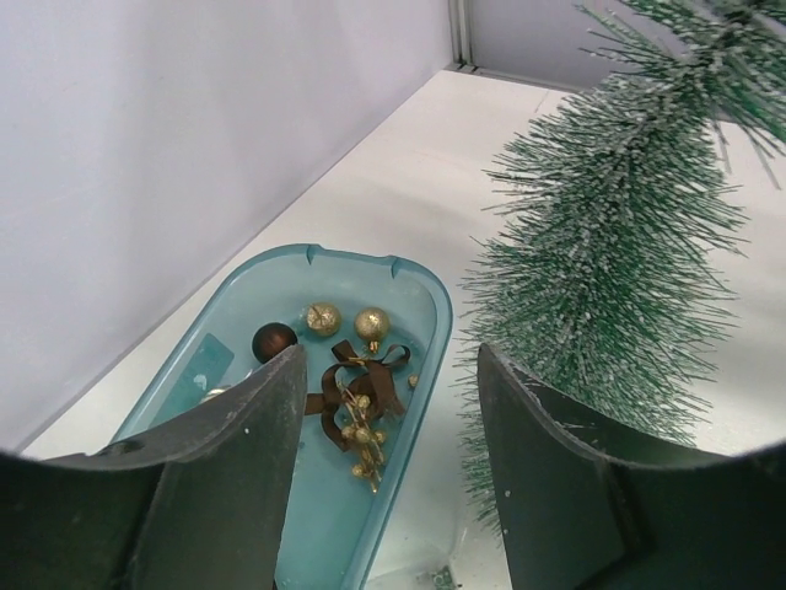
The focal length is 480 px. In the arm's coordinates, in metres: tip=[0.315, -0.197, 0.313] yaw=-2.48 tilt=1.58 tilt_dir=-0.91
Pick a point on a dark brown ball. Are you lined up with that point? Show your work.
Dark brown ball: pixel (274, 337)
Spot straight below the gripper: (471, 562)
Error right in the picture ~ -0.179 m
Error up in the picture ~ 0.209 m
Picture right, in the arm's axes = (cos(yaw), sin(yaw)) = (cos(-2.48), sin(-2.48)) = (-0.789, -0.614)
Picture up, in the arm's axes = (-sin(yaw), cos(yaw)) = (0.614, -0.789)
Move = error right * picture right + error up * picture up = -0.179 * (-0.789, -0.614) + 0.209 * (0.614, -0.789) = (0.270, -0.055) m
New position = tip + move = (0.315, -0.197) + (0.270, -0.055) = (0.585, -0.252) m
Length of the move = sqrt(0.270**2 + (-0.055)**2) = 0.276 m
Lined up (within 0.02 m)? 0.276 >= 0.02, so no
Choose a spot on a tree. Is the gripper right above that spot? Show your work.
Tree: pixel (596, 289)
Spot straight below the gripper: (471, 562)
Error right in the picture ~ 0.079 m
Error up in the picture ~ 0.048 m
Picture right, in the arm's axes = (cos(yaw), sin(yaw)) = (cos(-2.48), sin(-2.48)) = (-0.789, -0.614)
Picture up, in the arm's axes = (-sin(yaw), cos(yaw)) = (0.614, -0.789)
Move = error right * picture right + error up * picture up = 0.079 * (-0.789, -0.614) + 0.048 * (0.614, -0.789) = (-0.033, -0.086) m
New position = tip + move = (0.315, -0.197) + (-0.033, -0.086) = (0.282, -0.283) m
Length of the move = sqrt((-0.033)**2 + (-0.086)**2) = 0.092 m
Lined up (within 0.02 m)? 0.092 >= 0.02, so no
